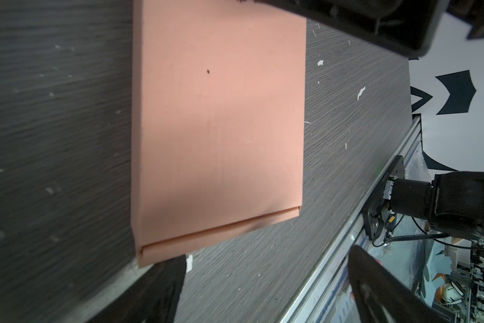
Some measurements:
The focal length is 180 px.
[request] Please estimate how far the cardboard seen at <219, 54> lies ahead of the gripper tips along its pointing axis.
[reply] 1.7 inches
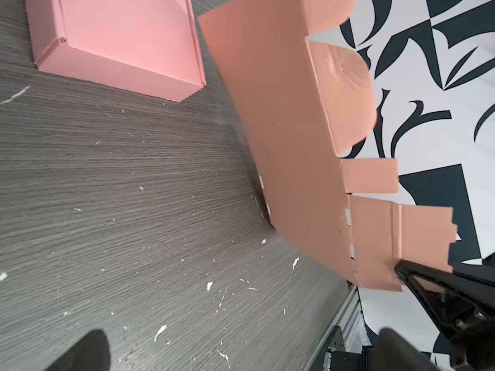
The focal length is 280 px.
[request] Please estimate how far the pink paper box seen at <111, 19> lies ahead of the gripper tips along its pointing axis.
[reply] 7.6 inches
